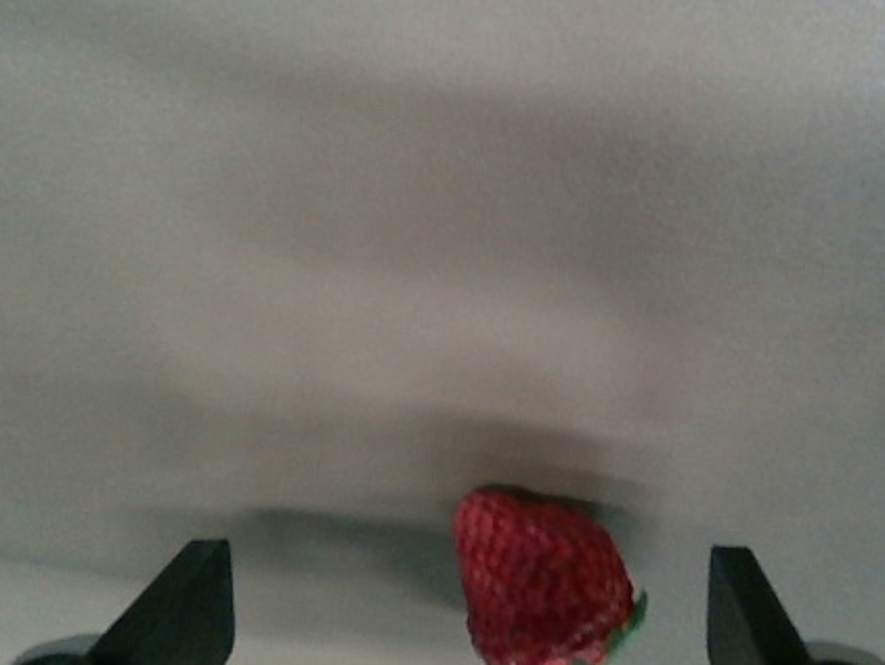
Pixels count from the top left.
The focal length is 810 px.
<question>the strawberry near x=552, y=605 how wide</question>
<answer>1.5 inches</answer>
<question>So how far away from us is the strawberry near x=552, y=605 in this picture?</question>
<answer>5.6 inches</answer>
